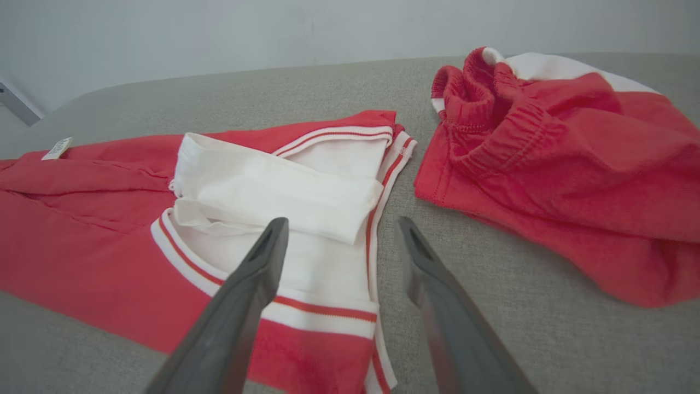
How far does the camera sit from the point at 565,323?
approx. 4.7 inches
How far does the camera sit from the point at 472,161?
approx. 5.4 inches
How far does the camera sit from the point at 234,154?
approx. 6.6 inches
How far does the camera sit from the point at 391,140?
approx. 6.8 inches
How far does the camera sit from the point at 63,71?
approx. 27.5 inches
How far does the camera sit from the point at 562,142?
approx. 4.3 inches
